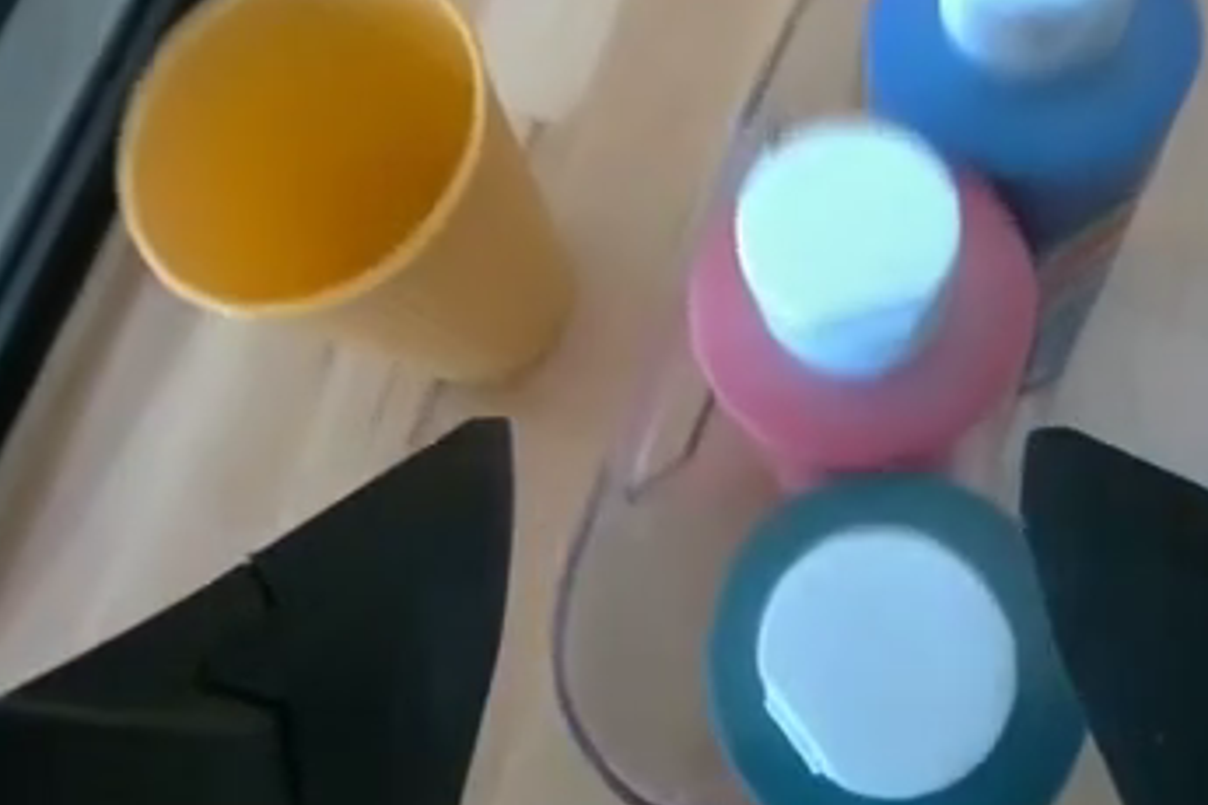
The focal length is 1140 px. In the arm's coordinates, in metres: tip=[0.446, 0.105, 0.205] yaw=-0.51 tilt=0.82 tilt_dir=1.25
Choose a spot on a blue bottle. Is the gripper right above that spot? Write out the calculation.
Blue bottle: pixel (1045, 33)
Spot straight below the gripper: (794, 522)
Error right in the picture: about 0.036 m
Error up in the picture: about 0.061 m
Picture right, in the arm's axes = (cos(yaw), sin(yaw)) = (cos(-0.51), sin(-0.51)) = (0.873, -0.488)
Picture up, in the arm's axes = (-sin(yaw), cos(yaw)) = (0.488, 0.873)
Move = error right * picture right + error up * picture up = 0.036 * (0.873, -0.488) + 0.061 * (0.488, 0.873) = (0.061, 0.036) m
Goal = tip + move = (0.446, 0.105) + (0.061, 0.036) = (0.507, 0.141) m
Distance to move = sqrt(0.061^2 + 0.036^2) = 0.071 m
Lined up (within 0.02 m)? 0.071 >= 0.02, so no
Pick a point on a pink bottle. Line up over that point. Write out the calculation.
Pink bottle: pixel (859, 316)
Spot straight below the gripper: (794, 522)
Error right in the picture: about 0.009 m
Error up in the picture: about 0.023 m
Picture right, in the arm's axes = (cos(yaw), sin(yaw)) = (cos(-0.51), sin(-0.51)) = (0.873, -0.488)
Picture up, in the arm's axes = (-sin(yaw), cos(yaw)) = (0.488, 0.873)
Move = error right * picture right + error up * picture up = 0.009 * (0.873, -0.488) + 0.023 * (0.488, 0.873) = (0.019, 0.016) m
Goal = tip + move = (0.446, 0.105) + (0.019, 0.016) = (0.465, 0.121) m
Distance to move = sqrt(0.019^2 + 0.016^2) = 0.025 m
Lined up before the move (within 0.02 m)? 0.025 >= 0.02, so no
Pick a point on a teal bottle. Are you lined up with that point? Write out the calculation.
Teal bottle: pixel (887, 663)
Spot straight below the gripper: (794, 522)
Error right in the picture: about 0.009 m
Error up in the picture: about -0.016 m
Picture right, in the arm's axes = (cos(yaw), sin(yaw)) = (cos(-0.51), sin(-0.51)) = (0.873, -0.488)
Picture up, in the arm's axes = (-sin(yaw), cos(yaw)) = (0.488, 0.873)
Move = error right * picture right + error up * picture up = 0.009 * (0.873, -0.488) + (-0.016) * (0.488, 0.873) = (0.000, -0.018) m
Goal = tip + move = (0.446, 0.105) + (0.000, -0.018) = (0.446, 0.087) m
Distance to move = sqrt(0.000^2 + (-0.018)^2) = 0.018 m
Lined up (within 0.02 m)? 0.018 < 0.02, so yes
